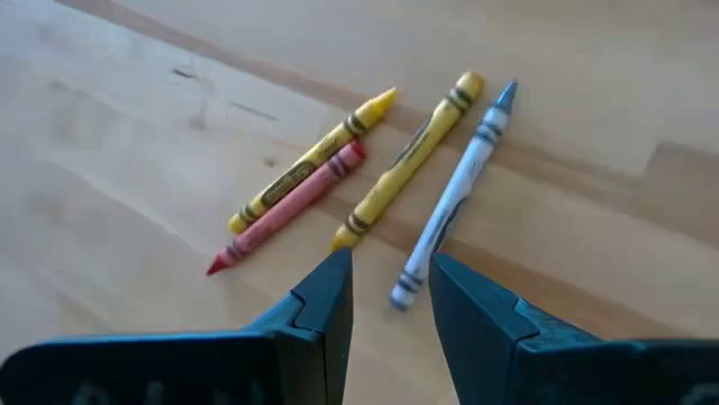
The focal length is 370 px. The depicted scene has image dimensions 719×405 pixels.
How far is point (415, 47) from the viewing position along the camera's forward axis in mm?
146

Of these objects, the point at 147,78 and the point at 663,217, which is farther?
the point at 147,78

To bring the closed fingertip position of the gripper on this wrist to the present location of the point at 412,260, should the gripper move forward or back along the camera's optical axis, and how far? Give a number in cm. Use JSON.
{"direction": "forward", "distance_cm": 2.6}

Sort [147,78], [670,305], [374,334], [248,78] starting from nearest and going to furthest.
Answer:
[670,305]
[374,334]
[248,78]
[147,78]

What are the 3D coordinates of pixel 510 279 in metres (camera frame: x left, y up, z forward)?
(-0.052, -0.027, 0.130)

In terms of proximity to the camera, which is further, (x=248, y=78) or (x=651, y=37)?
(x=248, y=78)

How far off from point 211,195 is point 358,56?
0.309 ft

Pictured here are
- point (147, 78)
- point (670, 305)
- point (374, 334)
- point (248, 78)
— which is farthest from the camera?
point (147, 78)

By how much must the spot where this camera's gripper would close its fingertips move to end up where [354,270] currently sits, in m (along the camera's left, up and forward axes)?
(0.015, -0.009, 0.040)

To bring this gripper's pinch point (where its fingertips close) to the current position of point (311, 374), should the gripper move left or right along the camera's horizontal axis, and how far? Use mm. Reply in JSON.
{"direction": "left", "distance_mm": 18}

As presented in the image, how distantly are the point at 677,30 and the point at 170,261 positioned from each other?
226 mm

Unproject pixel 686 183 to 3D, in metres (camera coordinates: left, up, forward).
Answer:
(-0.102, 0.006, 0.115)

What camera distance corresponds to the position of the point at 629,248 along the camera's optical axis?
119 mm

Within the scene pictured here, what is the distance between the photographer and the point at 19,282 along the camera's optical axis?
21.8 cm

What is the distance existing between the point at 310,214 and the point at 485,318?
3.97 inches

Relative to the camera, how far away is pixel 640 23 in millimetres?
121

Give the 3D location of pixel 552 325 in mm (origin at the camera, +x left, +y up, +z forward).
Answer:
(-33, -22, 64)

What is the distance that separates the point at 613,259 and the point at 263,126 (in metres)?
0.148

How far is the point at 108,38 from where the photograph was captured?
205 mm

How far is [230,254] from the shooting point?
6.47 inches

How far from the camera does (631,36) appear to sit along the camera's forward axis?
0.122 m

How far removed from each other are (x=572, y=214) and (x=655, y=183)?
0.086 ft

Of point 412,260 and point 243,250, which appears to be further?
point 243,250

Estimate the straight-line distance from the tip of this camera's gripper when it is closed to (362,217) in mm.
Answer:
38

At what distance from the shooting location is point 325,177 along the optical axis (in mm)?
149

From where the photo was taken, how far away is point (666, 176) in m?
0.116
